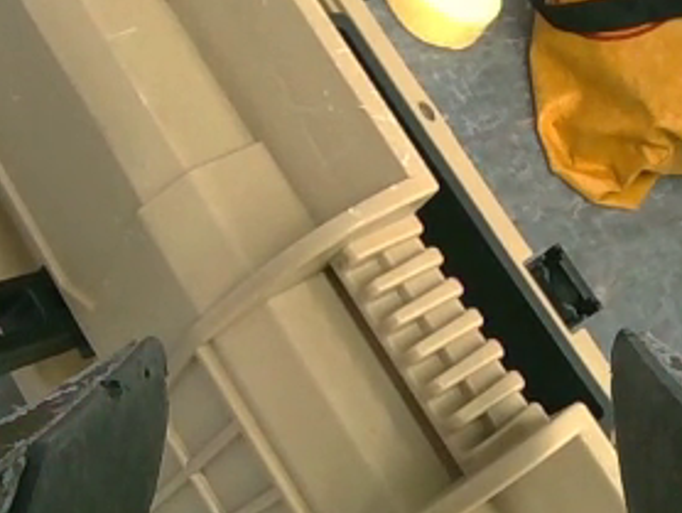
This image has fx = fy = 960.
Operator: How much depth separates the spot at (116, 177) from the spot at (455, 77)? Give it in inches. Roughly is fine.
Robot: 25 in
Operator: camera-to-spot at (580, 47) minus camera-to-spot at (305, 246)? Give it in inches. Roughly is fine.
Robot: 26 in
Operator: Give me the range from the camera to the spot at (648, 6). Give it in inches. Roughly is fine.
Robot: 31 in
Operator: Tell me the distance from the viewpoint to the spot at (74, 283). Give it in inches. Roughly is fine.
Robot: 10 in
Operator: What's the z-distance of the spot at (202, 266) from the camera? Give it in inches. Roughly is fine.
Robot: 8 in
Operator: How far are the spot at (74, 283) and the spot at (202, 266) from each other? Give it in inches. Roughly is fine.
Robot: 3 in
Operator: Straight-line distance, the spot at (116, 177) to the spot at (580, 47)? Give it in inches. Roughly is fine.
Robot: 28 in
